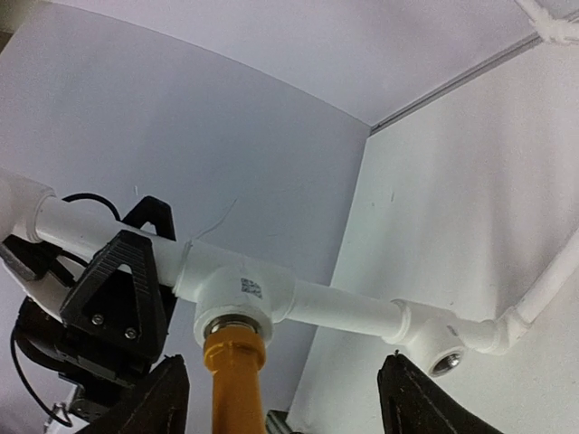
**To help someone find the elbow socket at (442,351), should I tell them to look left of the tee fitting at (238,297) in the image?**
no

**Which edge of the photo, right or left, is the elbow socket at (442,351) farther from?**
left

